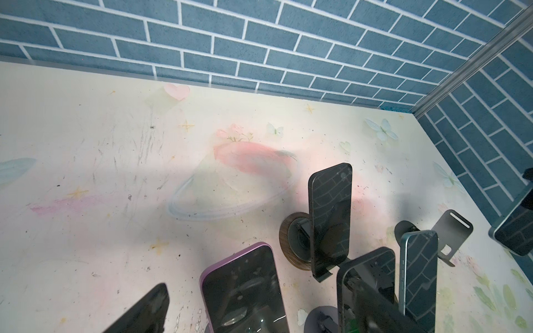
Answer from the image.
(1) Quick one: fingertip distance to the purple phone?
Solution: Roughly 85 millimeters.
